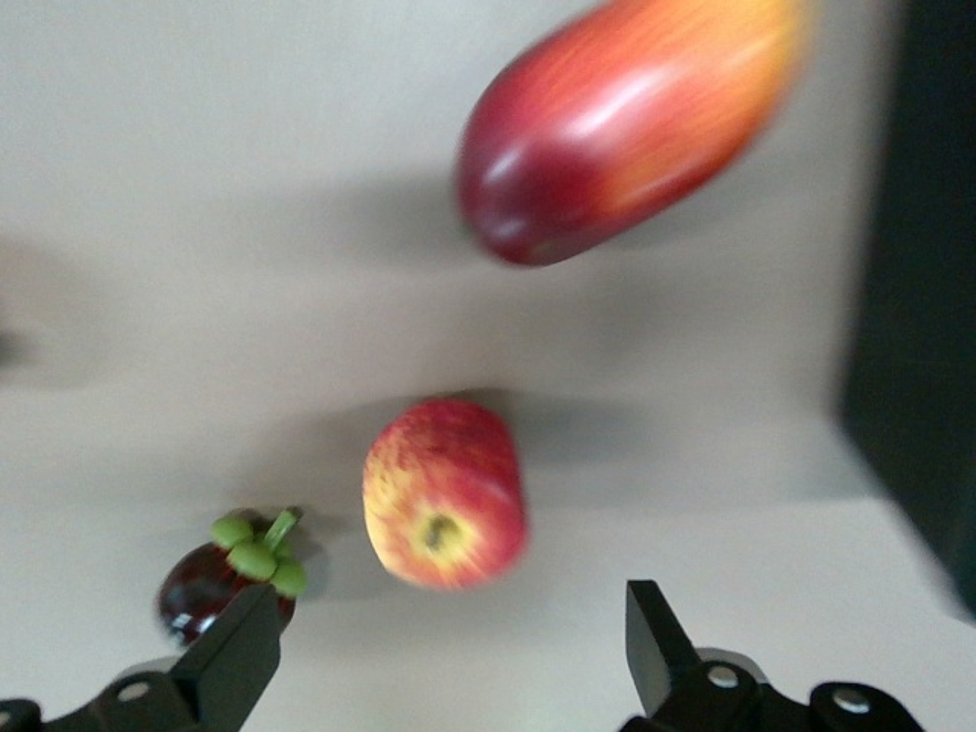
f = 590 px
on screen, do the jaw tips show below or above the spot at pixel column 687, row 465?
Below.
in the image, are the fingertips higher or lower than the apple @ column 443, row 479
Lower.
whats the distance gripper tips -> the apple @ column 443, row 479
Approximately 0.059 m.
